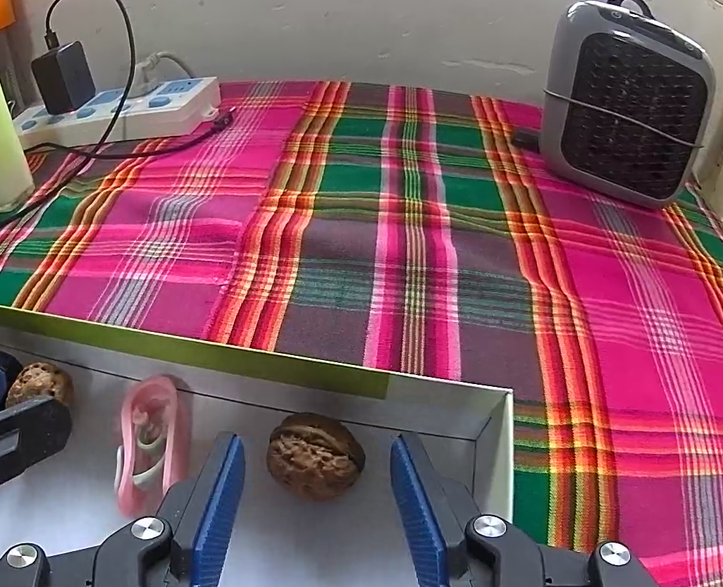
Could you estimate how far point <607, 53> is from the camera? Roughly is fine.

Approximately 204 mm.

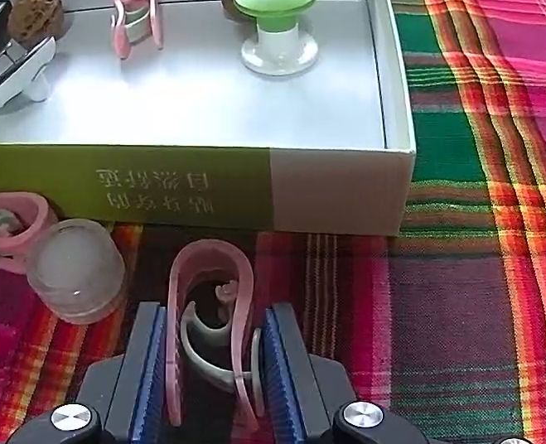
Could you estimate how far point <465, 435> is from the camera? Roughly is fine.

Approximately 115 mm.

